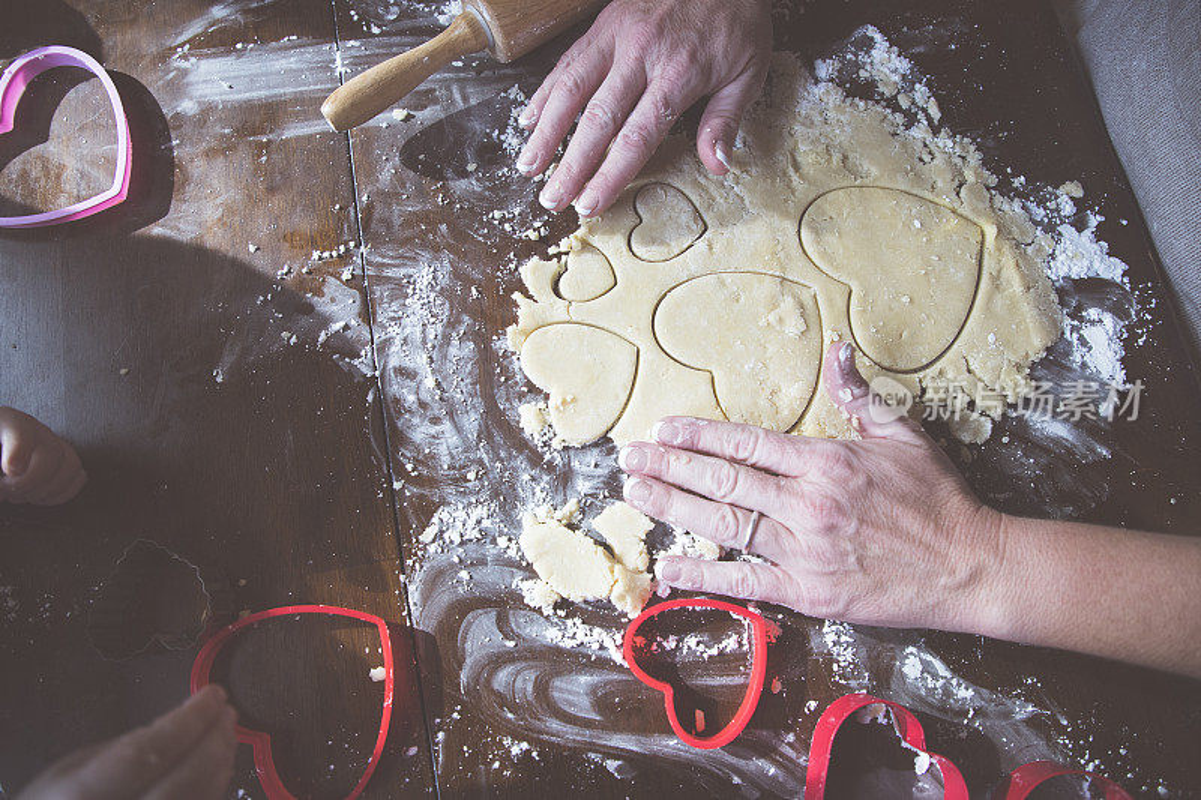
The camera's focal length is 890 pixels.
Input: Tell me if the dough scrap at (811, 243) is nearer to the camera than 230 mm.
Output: No.
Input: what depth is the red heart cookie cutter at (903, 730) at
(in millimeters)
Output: 390
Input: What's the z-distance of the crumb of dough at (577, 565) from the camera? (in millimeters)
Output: 396
